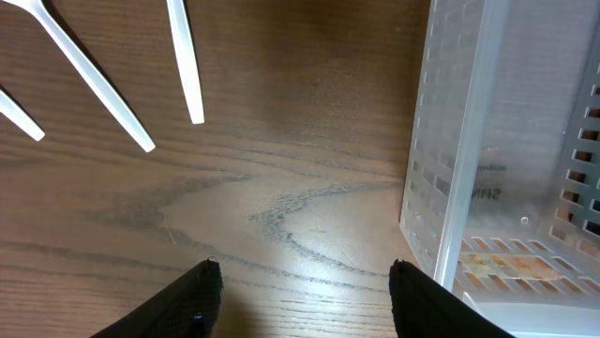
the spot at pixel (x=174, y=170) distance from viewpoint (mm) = 207
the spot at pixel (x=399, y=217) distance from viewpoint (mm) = 218
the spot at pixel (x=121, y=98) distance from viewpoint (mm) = 194
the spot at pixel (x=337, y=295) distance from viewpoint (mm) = 233
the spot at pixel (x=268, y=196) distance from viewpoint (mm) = 213
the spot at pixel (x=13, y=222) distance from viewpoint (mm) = 214
